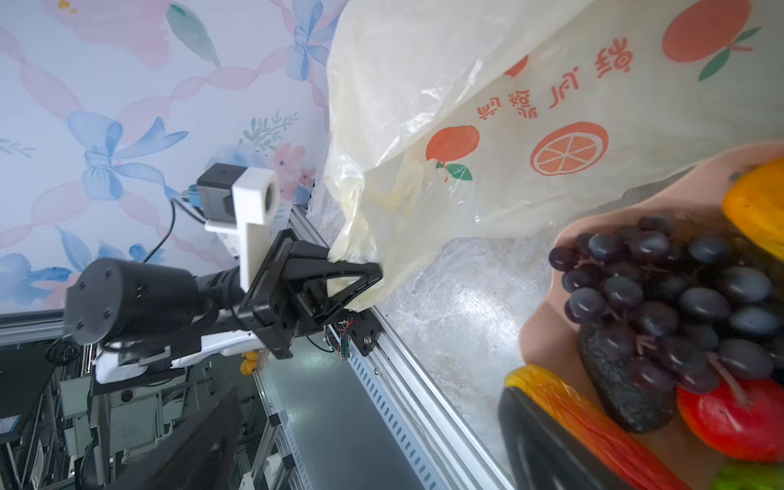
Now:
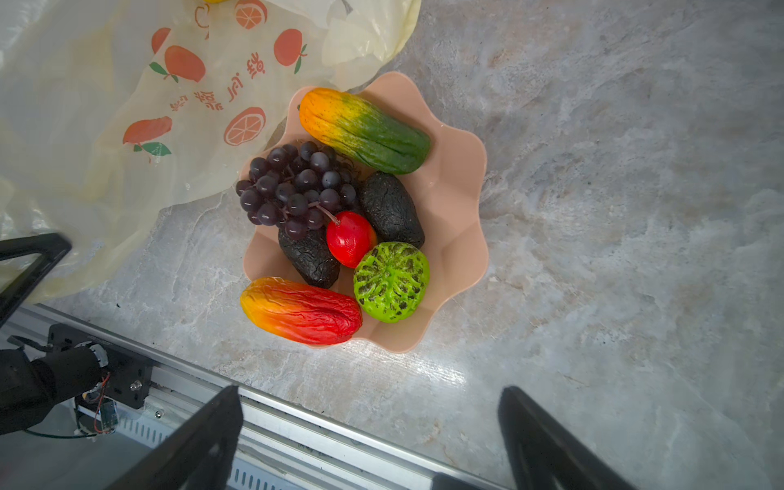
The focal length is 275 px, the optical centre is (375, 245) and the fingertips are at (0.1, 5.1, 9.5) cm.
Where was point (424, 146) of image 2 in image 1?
out of view
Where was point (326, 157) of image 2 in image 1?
[766, 284]
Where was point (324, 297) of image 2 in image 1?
[647, 470]
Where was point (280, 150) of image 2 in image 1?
[662, 240]
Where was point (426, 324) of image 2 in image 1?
out of view
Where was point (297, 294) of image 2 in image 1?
[603, 439]
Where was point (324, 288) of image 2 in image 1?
[635, 437]
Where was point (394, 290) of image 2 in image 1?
out of view
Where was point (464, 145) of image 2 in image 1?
out of view
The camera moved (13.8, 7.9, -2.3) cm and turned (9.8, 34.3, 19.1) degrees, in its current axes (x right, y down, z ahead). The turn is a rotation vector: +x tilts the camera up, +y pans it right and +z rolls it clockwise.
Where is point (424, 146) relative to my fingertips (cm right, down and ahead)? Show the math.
In image 1: out of view, so can't triangulate
Estimated depth ≈ 25.9 cm
Right of the camera ≈ 4.6 cm
Down from the camera ≈ -8.6 cm
From the fingertips = (right, down, depth) − fingertips = (4.6, -8.6, 25.9) − (0.1, 5.1, 9.5) = (4.5, -13.7, 16.4) cm
If I closed now, would that point be between the fingertips? no
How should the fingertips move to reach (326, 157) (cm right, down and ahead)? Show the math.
In image 1: (766, 284)
Lens distortion: small
Corrected for the turn = (766, 284) rotated by (-9.8, -34.3, -19.1) degrees = (481, 248)
Parallax in x = 481 − 326 = 155 px
Pixels from centre = 481 − 375 = 106 px
Depth = (focal length × move right − pixels from centre × move ahead) ÷ parallax = (275 × 13.8 − 106 × (-2.3)) ÷ 155 = (3795 − (-243.8)) ÷ 155 = 4038.8 ÷ 155 = 26.1 cm
Right of the camera ≈ -4.6 cm
Down from the camera ≈ -7.7 cm
From the fingertips = (right, down, depth) − fingertips = (-4.6, -7.7, 26.1) − (0.1, 5.1, 9.5) = (-4.7, -12.8, 16.6) cm
If I closed now, would that point be between the fingertips? no
